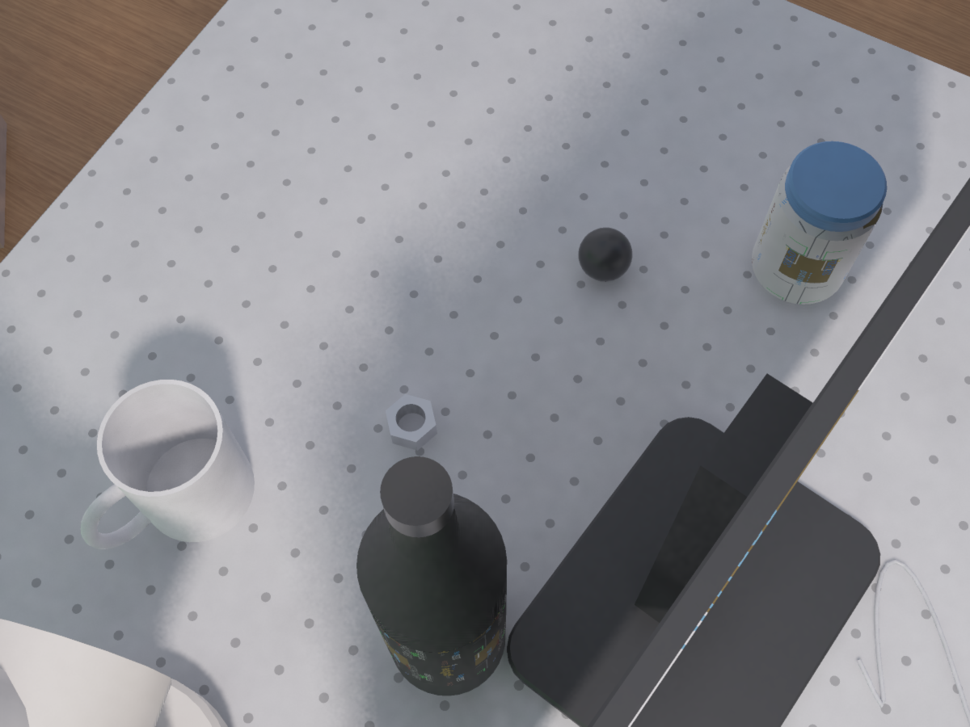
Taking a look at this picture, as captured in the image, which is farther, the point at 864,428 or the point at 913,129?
the point at 913,129

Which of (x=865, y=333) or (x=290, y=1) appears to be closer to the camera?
(x=865, y=333)

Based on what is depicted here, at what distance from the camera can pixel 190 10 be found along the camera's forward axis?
85.97 inches

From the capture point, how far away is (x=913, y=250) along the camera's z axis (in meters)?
0.859

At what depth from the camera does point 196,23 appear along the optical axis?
217.0 centimetres

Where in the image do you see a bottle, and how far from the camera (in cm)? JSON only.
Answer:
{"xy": [435, 580], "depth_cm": 52.8}

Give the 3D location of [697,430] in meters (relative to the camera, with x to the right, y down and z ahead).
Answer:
(0.148, 0.047, 0.790)

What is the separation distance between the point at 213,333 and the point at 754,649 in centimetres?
43.9

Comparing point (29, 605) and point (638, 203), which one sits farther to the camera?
point (638, 203)

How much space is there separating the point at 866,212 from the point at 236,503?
0.455 metres

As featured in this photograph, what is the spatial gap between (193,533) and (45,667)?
0.791 feet

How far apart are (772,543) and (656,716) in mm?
139

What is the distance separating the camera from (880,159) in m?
0.894

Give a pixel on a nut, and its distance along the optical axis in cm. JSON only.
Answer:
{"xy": [407, 408], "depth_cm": 80.0}

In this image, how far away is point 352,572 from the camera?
2.498ft

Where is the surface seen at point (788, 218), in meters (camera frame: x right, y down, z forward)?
(0.203, -0.097, 0.760)

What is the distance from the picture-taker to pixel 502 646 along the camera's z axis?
709 millimetres

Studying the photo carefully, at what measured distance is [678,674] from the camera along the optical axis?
0.721 metres

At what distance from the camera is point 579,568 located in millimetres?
751
